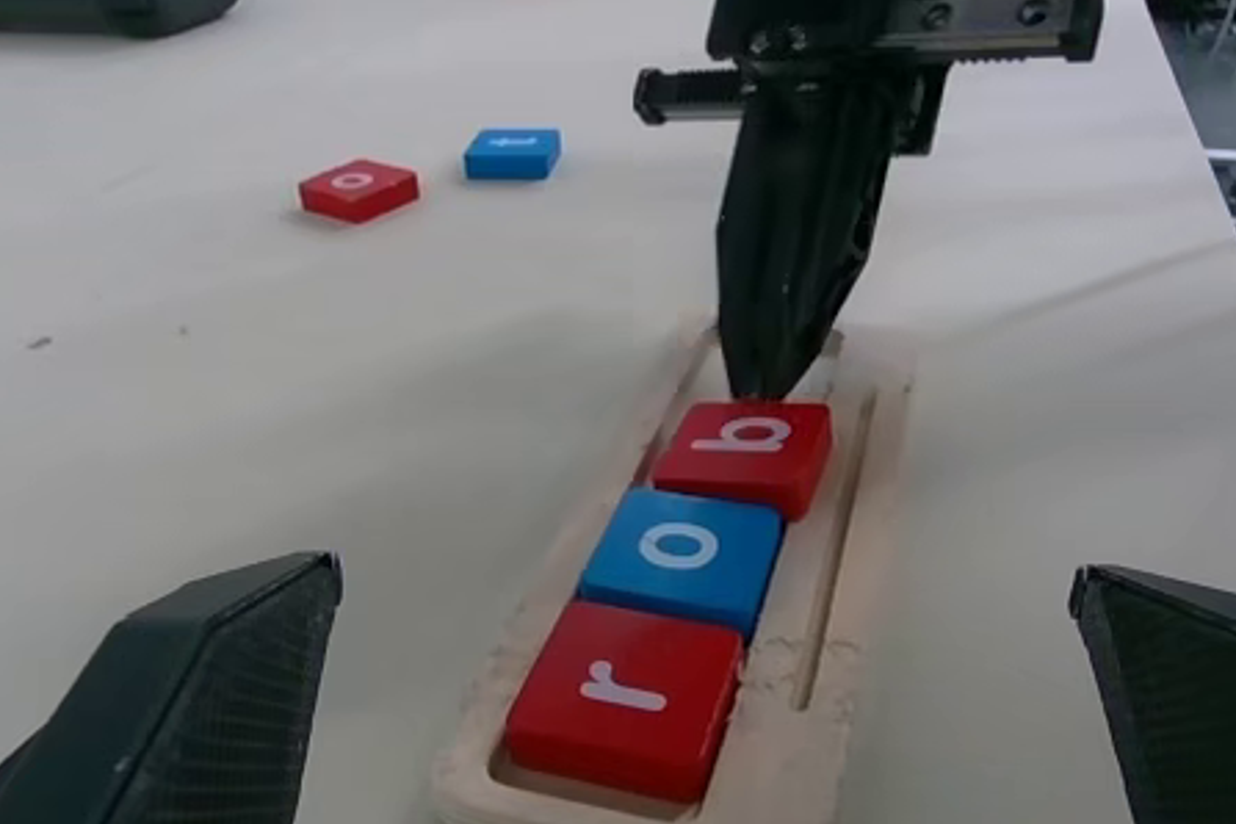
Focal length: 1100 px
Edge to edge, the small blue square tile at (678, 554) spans 2.9 cm.
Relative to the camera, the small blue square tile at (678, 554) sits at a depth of 18.3 cm.
